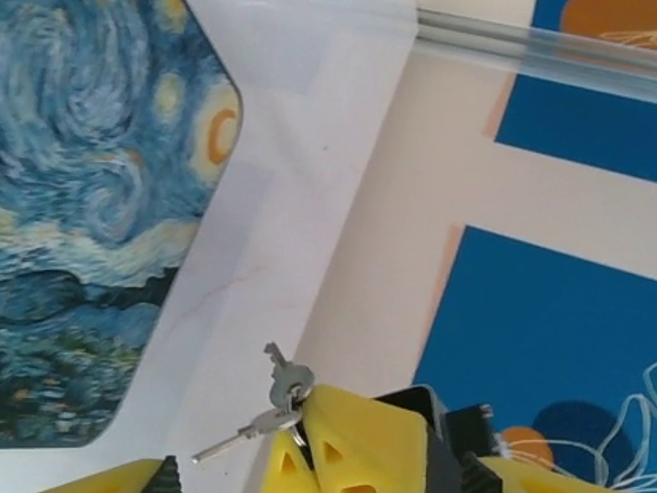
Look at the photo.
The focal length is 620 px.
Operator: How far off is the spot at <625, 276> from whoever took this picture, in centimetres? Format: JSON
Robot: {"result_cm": 68.2}
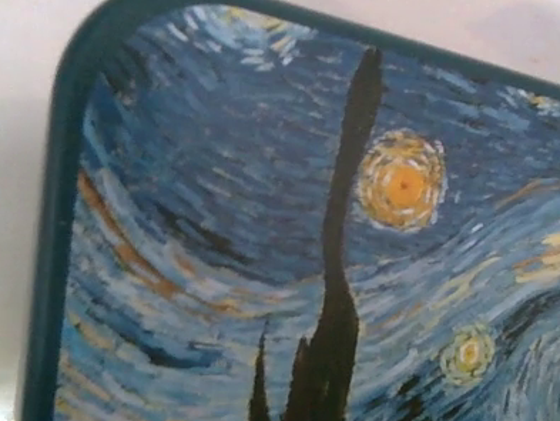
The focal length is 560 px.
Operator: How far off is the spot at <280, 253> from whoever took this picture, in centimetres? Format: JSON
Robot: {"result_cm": 7.7}
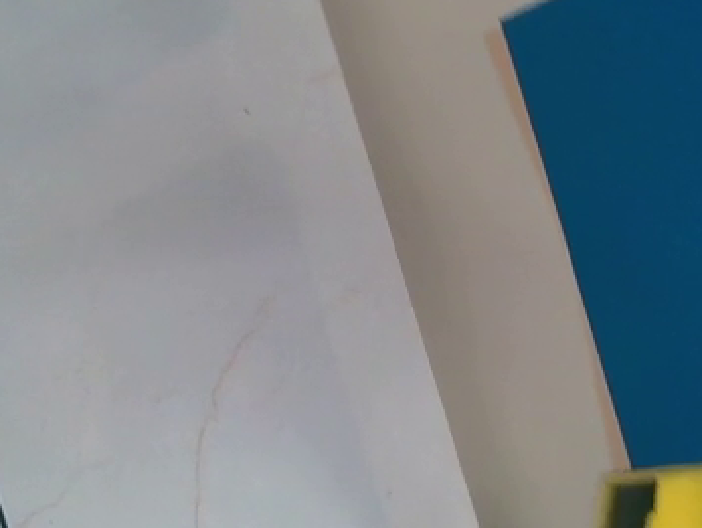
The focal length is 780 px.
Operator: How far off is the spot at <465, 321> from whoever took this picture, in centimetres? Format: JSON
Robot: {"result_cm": 69.8}
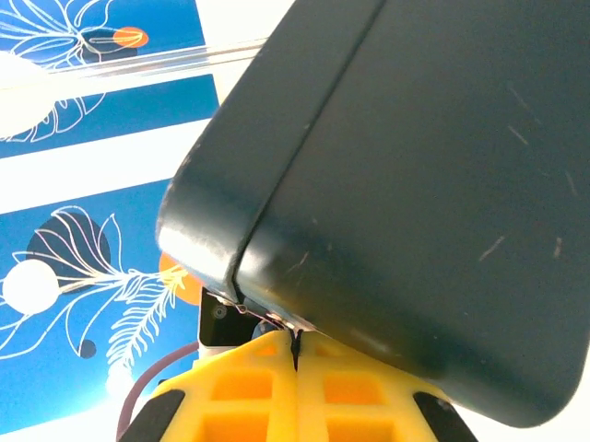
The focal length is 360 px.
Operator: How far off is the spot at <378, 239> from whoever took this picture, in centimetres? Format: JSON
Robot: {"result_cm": 6.5}
